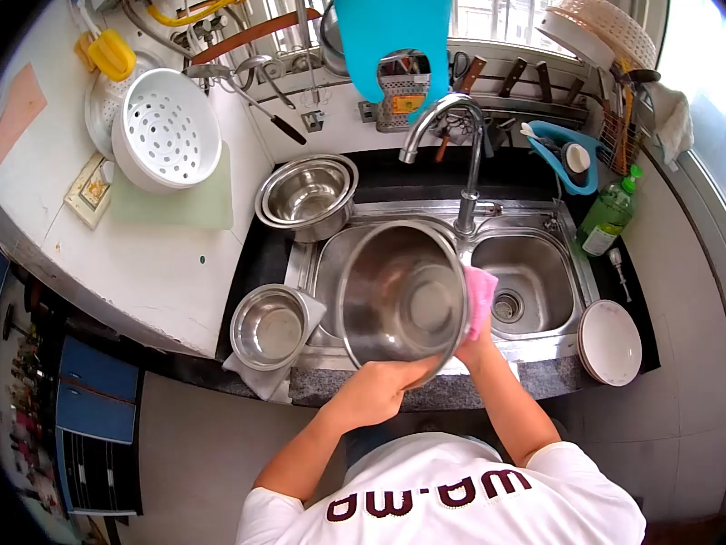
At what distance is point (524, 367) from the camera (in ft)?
1.586

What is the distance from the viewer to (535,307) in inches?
27.97

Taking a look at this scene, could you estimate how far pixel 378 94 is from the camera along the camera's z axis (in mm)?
426

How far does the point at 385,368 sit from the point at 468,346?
0.405 feet

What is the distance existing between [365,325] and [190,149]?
0.440m

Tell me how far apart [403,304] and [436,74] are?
1.411ft

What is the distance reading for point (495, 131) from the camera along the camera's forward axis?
67.9 cm

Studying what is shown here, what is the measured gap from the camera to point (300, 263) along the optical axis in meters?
0.708

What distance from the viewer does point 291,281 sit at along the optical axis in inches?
26.77

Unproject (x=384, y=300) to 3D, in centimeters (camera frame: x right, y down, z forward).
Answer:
(3.3, 4.4, 43.1)

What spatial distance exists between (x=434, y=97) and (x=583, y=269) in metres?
0.557

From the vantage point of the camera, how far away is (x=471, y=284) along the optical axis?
32.6 cm

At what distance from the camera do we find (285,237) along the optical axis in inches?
32.70

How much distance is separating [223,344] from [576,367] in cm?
80.2

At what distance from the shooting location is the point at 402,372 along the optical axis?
0.293 metres

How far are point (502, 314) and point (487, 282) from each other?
0.542m

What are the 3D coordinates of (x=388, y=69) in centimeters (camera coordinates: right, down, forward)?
(5.3, -50.9, 56.1)

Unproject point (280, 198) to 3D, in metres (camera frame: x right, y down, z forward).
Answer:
(-0.227, -0.201, 0.722)
